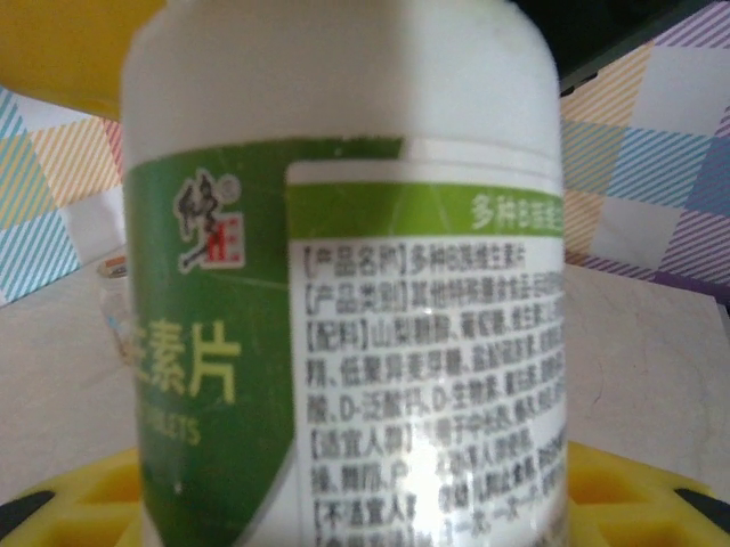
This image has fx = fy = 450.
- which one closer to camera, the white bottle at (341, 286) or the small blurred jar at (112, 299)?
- I'd say the white bottle.
